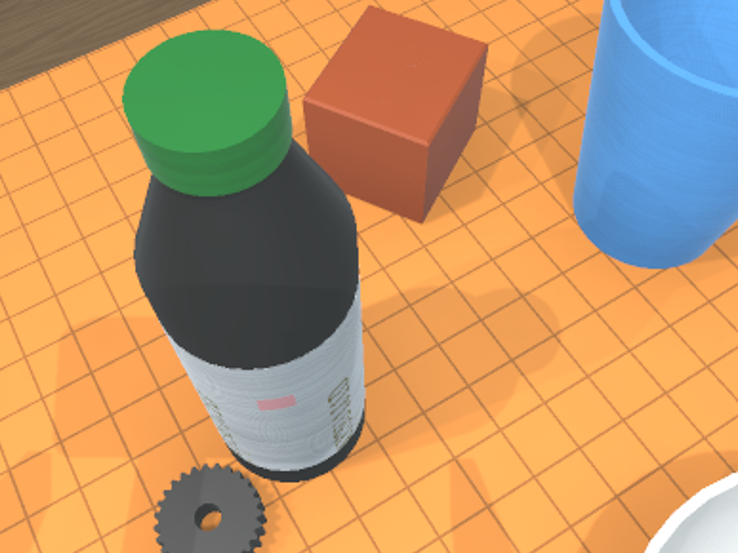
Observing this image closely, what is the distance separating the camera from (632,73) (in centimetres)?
23.6

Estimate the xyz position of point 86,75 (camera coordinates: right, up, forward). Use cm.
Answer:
(-13.5, 9.6, 37.4)

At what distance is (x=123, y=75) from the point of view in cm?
37.3

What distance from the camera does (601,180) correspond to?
0.945 ft

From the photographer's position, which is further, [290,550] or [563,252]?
[563,252]

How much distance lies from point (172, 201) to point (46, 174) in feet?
0.71

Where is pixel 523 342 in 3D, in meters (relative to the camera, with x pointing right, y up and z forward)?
(0.058, -0.025, 0.302)

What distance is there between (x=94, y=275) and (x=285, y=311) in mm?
174

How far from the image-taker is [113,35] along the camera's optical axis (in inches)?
63.62

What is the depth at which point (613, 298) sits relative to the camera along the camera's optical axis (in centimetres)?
31.1

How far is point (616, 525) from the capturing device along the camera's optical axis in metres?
0.27

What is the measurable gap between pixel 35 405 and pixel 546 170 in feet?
0.74

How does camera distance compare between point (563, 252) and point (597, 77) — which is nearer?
point (597, 77)

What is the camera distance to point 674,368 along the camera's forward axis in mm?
296

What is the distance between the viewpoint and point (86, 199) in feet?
1.11

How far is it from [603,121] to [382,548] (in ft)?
0.53
